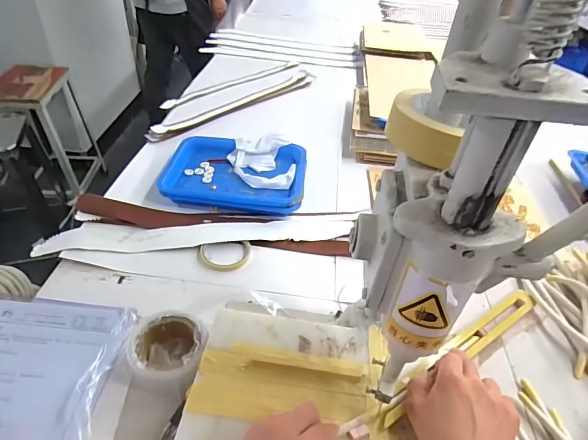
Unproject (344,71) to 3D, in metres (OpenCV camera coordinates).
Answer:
(0.156, -0.468, 1.271)

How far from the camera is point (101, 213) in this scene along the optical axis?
70.1 centimetres

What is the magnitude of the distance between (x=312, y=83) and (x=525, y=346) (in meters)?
0.942

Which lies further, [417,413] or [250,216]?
[250,216]

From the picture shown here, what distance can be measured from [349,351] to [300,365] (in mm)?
67

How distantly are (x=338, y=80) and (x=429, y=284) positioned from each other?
3.444 ft

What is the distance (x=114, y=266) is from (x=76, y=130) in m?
1.375

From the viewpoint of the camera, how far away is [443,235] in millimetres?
269

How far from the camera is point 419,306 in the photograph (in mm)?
310

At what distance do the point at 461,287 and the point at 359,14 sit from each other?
6.051ft

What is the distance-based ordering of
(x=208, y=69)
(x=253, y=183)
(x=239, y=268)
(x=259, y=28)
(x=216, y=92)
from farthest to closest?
(x=259, y=28) → (x=208, y=69) → (x=216, y=92) → (x=253, y=183) → (x=239, y=268)

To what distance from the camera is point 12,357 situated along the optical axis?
509 millimetres

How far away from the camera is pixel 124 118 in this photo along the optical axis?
83.86 inches

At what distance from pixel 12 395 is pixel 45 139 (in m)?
1.299

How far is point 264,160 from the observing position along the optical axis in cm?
85.6

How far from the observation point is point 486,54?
25.2 centimetres

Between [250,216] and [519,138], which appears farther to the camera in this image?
[250,216]

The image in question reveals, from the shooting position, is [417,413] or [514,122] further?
[417,413]

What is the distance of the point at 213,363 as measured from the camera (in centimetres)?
46.3

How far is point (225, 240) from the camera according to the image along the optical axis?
706mm

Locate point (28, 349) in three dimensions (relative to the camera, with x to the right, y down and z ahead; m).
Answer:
(-0.362, 0.177, 0.519)

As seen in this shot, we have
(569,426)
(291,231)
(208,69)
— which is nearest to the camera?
(569,426)

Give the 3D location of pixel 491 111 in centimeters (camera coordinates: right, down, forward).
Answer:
(10.5, -5.8, 21.7)
